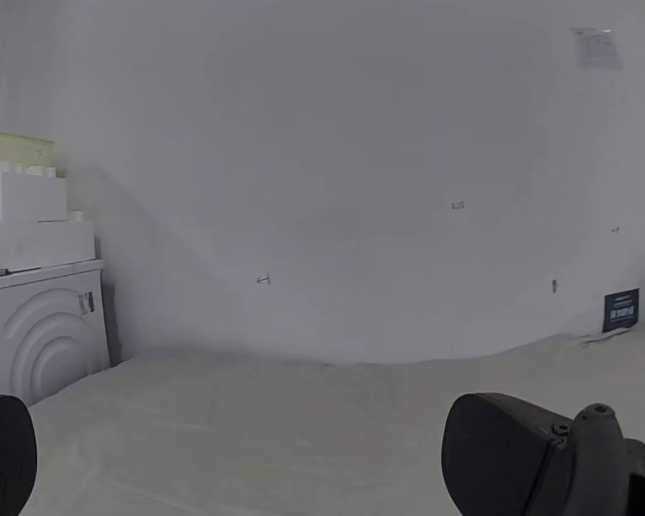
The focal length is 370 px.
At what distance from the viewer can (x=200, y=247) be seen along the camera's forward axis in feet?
4.143

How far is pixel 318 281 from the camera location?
1.222 metres

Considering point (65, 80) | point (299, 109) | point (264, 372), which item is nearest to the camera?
point (264, 372)

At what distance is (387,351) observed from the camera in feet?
3.974

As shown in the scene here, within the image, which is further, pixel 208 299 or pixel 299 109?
pixel 208 299

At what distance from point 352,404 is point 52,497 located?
67.2cm

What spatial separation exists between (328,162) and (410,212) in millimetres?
307

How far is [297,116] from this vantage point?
3.855 feet

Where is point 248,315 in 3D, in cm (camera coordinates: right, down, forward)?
(-25.2, 20.3, 126.3)

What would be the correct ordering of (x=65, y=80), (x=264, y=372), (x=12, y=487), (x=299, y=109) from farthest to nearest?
(x=65, y=80)
(x=299, y=109)
(x=264, y=372)
(x=12, y=487)

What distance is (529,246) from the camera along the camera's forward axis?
1.129 metres

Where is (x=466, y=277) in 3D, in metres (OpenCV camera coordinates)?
(0.467, 0.068, 1.162)

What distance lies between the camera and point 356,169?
1172mm

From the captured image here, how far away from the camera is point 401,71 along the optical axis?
1.117m

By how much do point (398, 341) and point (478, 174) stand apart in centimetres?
59.2

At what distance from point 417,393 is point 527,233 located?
0.634 m

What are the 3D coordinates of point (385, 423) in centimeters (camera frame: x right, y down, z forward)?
(14.8, 35.9, 76.5)

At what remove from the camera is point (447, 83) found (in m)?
1.105

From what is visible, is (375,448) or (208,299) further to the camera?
(208,299)

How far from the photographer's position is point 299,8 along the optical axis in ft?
3.695

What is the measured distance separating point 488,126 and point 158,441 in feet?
4.147

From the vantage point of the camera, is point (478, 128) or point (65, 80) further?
point (65, 80)

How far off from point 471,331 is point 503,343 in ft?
0.426
